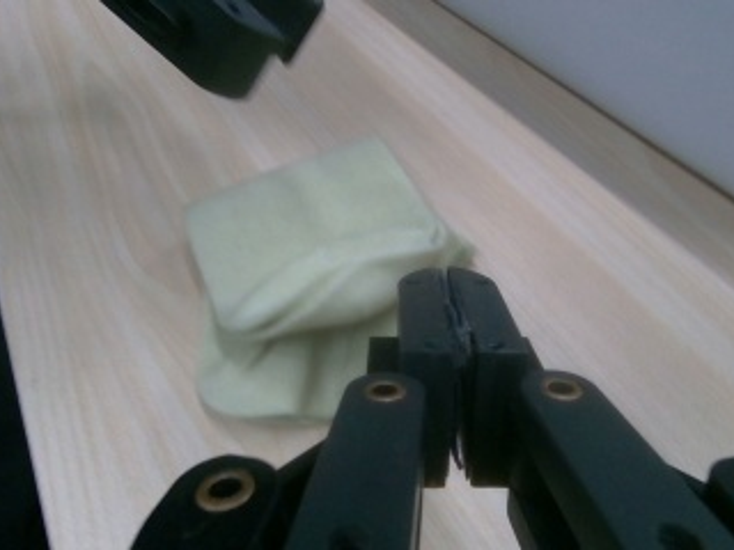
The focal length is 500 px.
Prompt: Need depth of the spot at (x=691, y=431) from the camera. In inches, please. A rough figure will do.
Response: 6in

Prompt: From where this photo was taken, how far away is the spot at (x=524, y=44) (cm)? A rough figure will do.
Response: 23cm

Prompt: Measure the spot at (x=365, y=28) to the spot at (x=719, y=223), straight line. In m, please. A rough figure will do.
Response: 0.20m

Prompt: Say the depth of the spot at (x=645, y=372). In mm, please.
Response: 152mm

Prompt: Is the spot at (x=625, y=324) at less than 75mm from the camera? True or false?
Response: false

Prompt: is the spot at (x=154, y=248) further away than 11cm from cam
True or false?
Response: true

